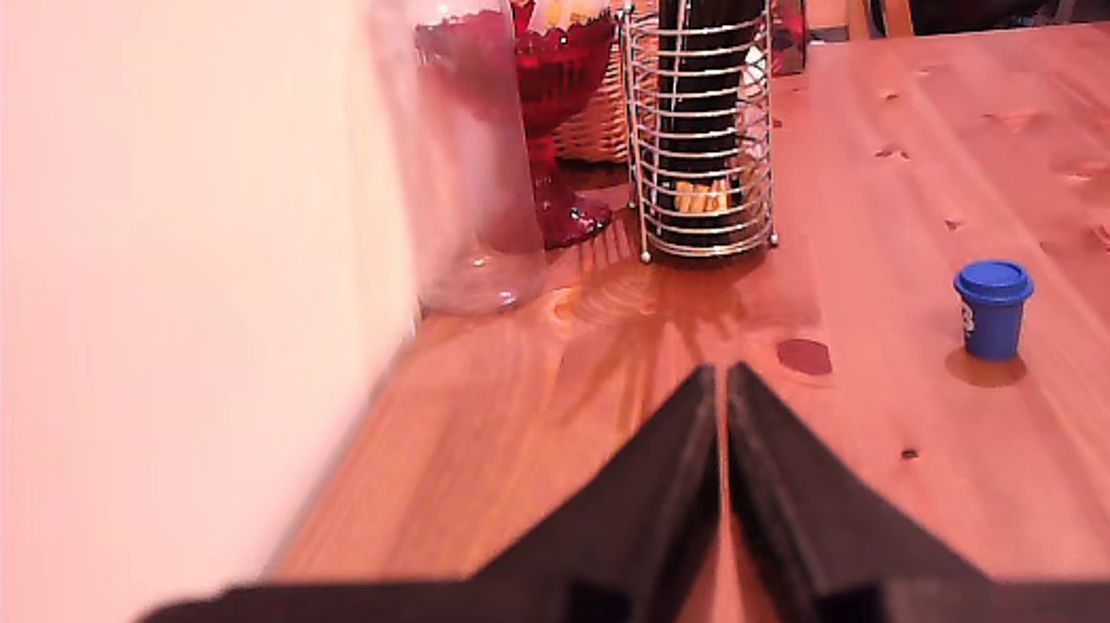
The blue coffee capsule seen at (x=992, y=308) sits 19.3in from the camera.
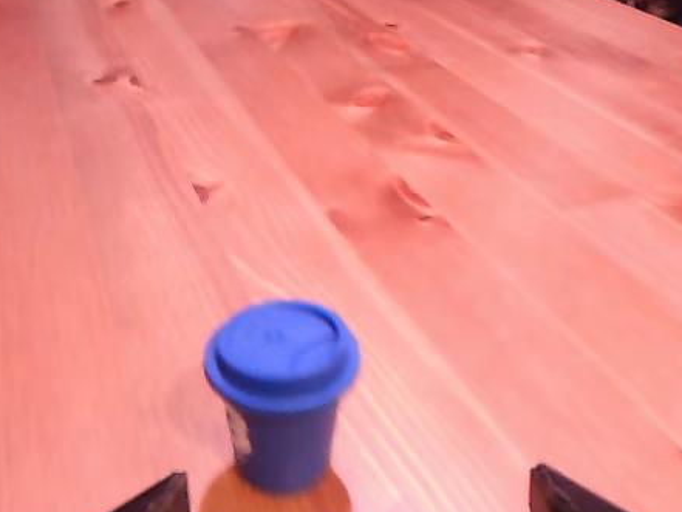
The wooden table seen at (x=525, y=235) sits 11.2in from the camera.
